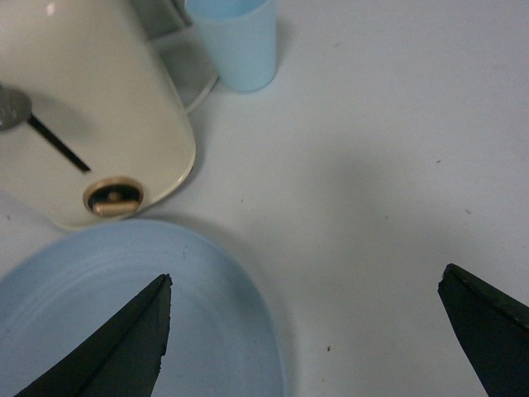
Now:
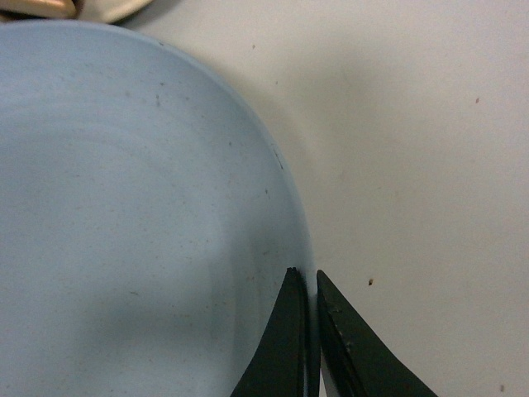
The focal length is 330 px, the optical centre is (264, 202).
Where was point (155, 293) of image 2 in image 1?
[199, 370]
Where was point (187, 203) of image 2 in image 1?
[213, 311]
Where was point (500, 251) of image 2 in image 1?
[414, 321]
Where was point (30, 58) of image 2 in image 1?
[120, 235]
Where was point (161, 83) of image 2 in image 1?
[194, 241]
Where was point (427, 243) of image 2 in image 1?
[366, 321]
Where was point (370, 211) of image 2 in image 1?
[327, 304]
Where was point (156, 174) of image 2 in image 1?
[194, 295]
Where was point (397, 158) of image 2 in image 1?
[342, 266]
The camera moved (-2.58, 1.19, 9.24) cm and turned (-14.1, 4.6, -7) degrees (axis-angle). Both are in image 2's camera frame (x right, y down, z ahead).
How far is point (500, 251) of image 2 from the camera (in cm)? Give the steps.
In image 1: (414, 321)
Lens distortion: small
Without the rotation = (414, 321) rotated by (14.1, -4.6, 7) degrees = (366, 247)
Disparity in x = 366 - 500 = -134 px
Pixels from centre = 366 - 264 = 102 px
Depth = (focal length * move right - pixels from centre * move ahead) / disparity = (330 * (-2.58) - 102 * 9.24) / (-134) = (-851.4 - 942.48) / (-134) = -1793.88 / (-134) = 13.4 cm
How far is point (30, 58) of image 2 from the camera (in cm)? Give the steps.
In image 1: (120, 235)
Lens distortion: small
Without the rotation = (120, 235) rotated by (14.1, -4.6, 7) degrees = (87, 133)
Disparity in y = 133 - 58 = 75 px
Pixels from centre = 133 - 202 = -69 px
Depth = (focal length * move down - pixels from centre * move ahead) / disparity = (330 * 1.19 - (-69) * 9.24) / 75 = (392.7 - (-637.56)) / 75 = 1030.26 / 75 = 13.7 cm
